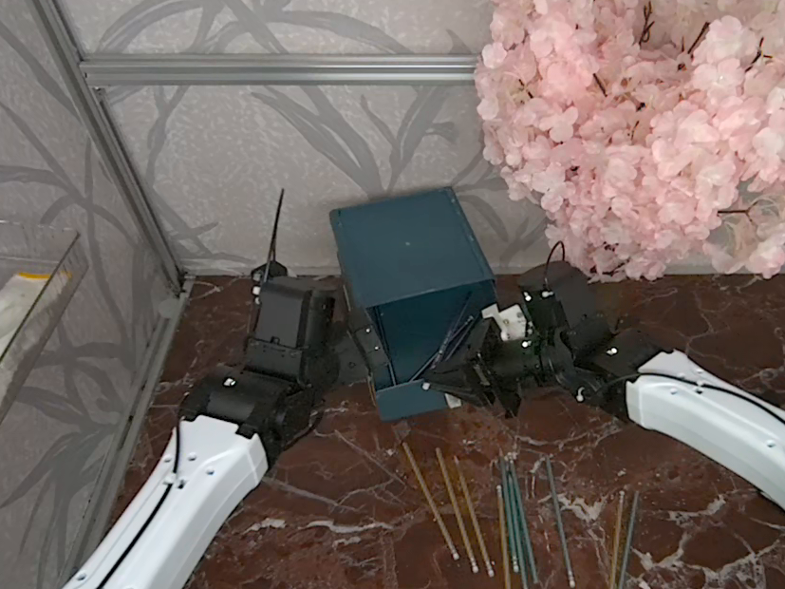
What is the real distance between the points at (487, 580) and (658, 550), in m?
0.228
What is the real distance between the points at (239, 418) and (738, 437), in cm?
38.7
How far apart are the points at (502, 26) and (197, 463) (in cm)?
52.6
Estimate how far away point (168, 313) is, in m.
1.224
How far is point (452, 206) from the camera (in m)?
1.011
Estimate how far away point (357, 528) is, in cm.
93.3
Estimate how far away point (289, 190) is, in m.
1.141
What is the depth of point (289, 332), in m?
0.590
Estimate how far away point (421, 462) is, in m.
0.995
